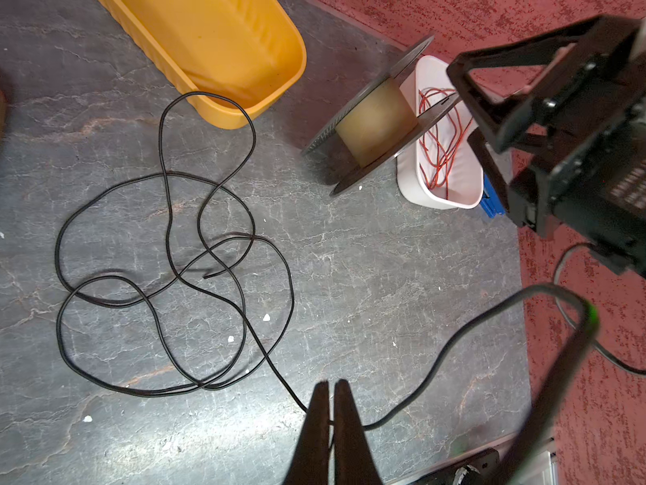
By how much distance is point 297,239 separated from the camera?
0.392 metres

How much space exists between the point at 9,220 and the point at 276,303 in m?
0.274

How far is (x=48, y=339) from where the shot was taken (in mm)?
270

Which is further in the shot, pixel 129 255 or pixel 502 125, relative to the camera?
pixel 129 255

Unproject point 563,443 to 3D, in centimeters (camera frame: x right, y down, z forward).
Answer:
(53.2, 41.4, 58.8)

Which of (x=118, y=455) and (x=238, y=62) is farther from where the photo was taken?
(x=238, y=62)

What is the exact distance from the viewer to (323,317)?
396 mm

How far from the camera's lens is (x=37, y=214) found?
0.277m

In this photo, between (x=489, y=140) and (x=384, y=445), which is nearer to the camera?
(x=489, y=140)

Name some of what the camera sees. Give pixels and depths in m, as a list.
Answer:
- spool (374, 121): 0.306 m

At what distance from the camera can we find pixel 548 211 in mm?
162

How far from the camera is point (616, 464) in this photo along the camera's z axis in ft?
1.679

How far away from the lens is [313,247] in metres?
0.402

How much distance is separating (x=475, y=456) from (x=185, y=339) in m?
0.536

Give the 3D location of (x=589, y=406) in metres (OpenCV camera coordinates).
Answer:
(0.555, 0.318, 0.551)

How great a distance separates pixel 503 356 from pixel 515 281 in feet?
0.535

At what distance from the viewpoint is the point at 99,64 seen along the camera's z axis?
1.025ft

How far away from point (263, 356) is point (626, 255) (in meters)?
0.345
